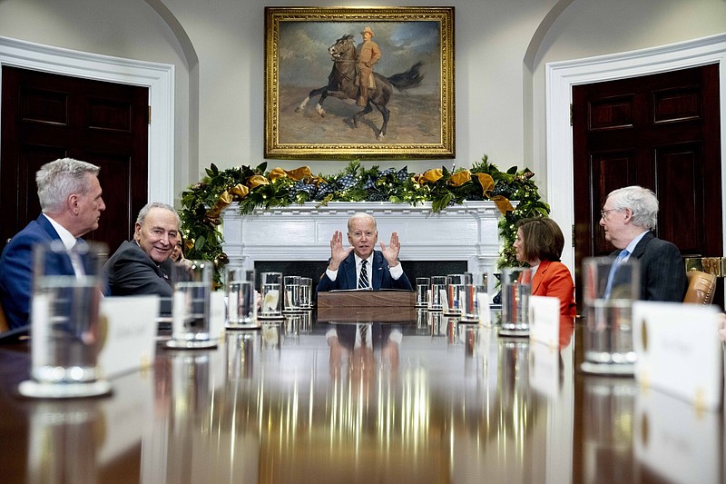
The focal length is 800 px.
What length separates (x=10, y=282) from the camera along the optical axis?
2.41 m

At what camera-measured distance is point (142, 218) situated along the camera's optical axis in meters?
3.73

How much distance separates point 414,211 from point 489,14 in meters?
1.81

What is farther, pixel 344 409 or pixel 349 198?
pixel 349 198

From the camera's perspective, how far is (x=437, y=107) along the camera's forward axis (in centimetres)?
673

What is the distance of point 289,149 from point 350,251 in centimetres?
151

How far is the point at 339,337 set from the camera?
1983 millimetres

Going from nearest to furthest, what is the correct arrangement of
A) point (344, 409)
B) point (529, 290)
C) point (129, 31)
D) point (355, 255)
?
point (344, 409) < point (529, 290) < point (355, 255) < point (129, 31)

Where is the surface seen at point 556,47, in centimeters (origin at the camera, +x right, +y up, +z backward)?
(164, 165, -680)

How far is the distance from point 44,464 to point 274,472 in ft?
0.54

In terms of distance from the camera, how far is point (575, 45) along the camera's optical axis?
6.75 m

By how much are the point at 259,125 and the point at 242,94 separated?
11.6 inches

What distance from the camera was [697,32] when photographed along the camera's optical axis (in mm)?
6137

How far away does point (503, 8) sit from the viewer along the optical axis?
6.78 meters

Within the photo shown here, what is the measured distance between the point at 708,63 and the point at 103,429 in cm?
624

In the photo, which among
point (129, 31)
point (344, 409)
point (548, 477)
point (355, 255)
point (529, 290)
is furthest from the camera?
point (129, 31)

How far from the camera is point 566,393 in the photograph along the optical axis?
94 cm

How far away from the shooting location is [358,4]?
6.81 metres

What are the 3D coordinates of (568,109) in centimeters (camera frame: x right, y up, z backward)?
(172, 111, -672)

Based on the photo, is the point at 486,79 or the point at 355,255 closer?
the point at 355,255

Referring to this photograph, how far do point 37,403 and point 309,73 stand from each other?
6.13 m

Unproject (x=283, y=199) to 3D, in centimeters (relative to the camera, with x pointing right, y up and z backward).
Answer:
(-64, 34, -647)

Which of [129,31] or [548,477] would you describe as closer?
[548,477]
